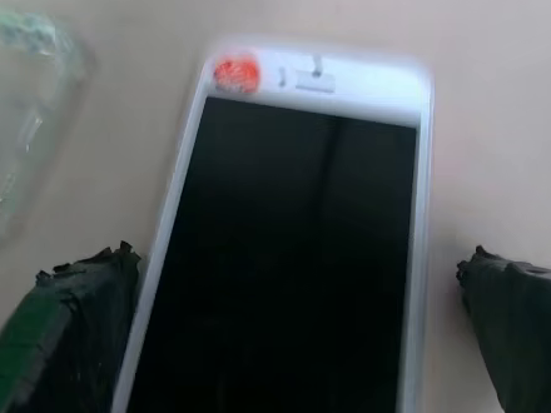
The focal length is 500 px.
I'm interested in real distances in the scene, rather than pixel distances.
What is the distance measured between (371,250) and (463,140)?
36 millimetres

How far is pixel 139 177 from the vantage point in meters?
0.109

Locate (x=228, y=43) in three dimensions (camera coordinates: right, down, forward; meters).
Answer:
(-0.012, -0.041, 0.125)

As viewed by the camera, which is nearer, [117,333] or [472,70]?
[117,333]

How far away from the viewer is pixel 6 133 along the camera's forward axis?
0.113 metres

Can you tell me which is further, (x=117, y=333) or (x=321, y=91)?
(x=321, y=91)

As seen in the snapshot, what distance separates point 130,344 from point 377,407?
0.048 metres

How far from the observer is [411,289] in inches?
3.98

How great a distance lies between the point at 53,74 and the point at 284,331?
0.278 feet

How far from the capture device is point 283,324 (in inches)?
3.72

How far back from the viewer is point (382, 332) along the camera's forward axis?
0.096 meters

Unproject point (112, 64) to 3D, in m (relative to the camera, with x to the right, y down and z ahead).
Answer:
(-0.041, -0.035, 0.122)

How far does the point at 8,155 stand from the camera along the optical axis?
0.111m

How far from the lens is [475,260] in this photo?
0.099 meters

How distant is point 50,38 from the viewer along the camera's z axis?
0.410 feet

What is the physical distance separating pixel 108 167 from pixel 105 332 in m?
0.044

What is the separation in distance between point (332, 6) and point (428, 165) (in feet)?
0.166

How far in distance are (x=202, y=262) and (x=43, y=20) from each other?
8.0 centimetres

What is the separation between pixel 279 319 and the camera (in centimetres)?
9.5

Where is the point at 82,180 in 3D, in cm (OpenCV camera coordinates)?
(-4.3, -0.6, 10.9)
